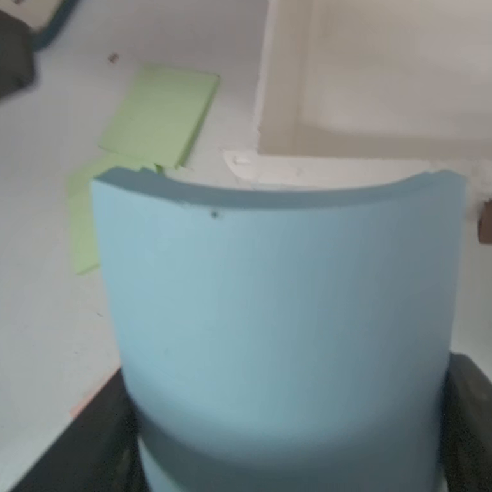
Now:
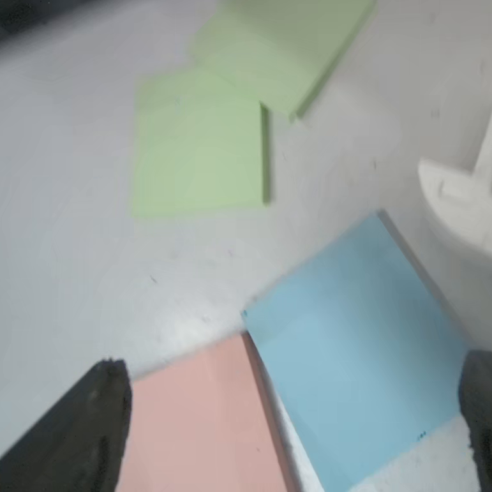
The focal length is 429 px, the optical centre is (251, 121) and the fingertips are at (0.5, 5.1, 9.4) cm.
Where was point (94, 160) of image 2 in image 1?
[35, 245]
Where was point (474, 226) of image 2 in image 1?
[251, 172]
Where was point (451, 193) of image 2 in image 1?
[240, 160]
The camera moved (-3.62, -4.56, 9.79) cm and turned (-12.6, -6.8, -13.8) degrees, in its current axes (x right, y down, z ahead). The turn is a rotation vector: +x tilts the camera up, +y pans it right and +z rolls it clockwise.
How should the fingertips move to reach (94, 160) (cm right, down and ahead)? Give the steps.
In image 1: (35, 245)
Lens distortion: small, but non-square pixels can throw off triangulation
Estimated depth ≈ 25.9 cm
Right of the camera ≈ -9.5 cm
Down from the camera ≈ 2.2 cm
Offset = (right, down, depth) - fingertips = (-9.5, 2.2, 25.9) - (0.5, 5.1, 9.4) = (-10.0, -2.9, 16.5) cm
Would the fingertips close on that exact spot? no
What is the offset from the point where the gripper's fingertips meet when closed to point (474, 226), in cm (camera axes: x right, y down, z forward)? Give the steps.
In image 1: (251, 172)
Lens distortion: small
With the camera's turn undone = (251, 172) rotated by (12.6, 6.8, 13.8) degrees = (301, 83)
Disparity in x = 301 - 474 = -173 px
Pixels from centre = 301 - 251 = 50 px
Depth = (focal length × move right - pixels from centre × move ahead) / disparity = (429 × (-3.62) - 50 × 9.79) / (-173) = (-1552.98 - 489.5) / (-173) = -2042.48 / (-173) = 11.8 cm
Right of the camera ≈ 6.1 cm
Down from the camera ≈ 2.7 cm
Offset = (right, down, depth) - fingertips = (6.1, 2.7, 11.8) - (0.5, 5.1, 9.4) = (5.6, -2.4, 2.4) cm
Would the fingertips close on that exact spot? no
